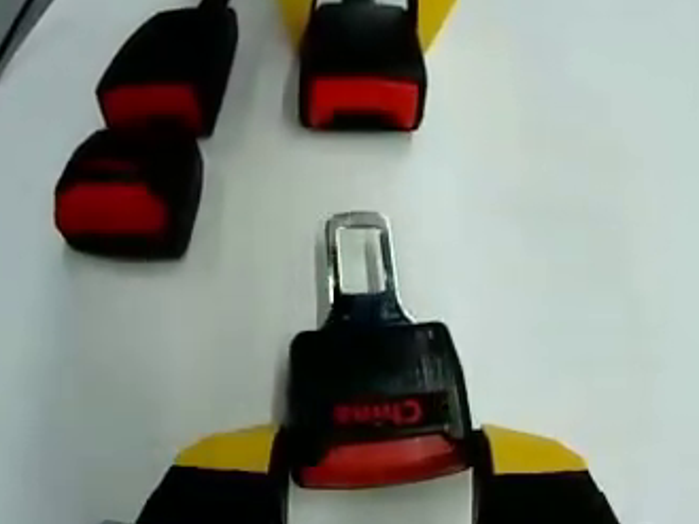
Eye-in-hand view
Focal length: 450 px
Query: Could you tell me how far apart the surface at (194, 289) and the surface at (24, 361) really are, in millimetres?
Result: 79 millimetres
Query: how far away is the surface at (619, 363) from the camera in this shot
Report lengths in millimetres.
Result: 155 millimetres
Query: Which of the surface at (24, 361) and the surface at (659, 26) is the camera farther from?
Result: the surface at (659, 26)
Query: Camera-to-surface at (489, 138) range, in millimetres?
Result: 198 millimetres
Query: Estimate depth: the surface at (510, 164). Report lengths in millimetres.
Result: 193 millimetres
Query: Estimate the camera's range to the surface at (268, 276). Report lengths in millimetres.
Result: 164 millimetres
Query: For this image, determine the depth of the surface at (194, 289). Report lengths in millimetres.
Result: 160 millimetres
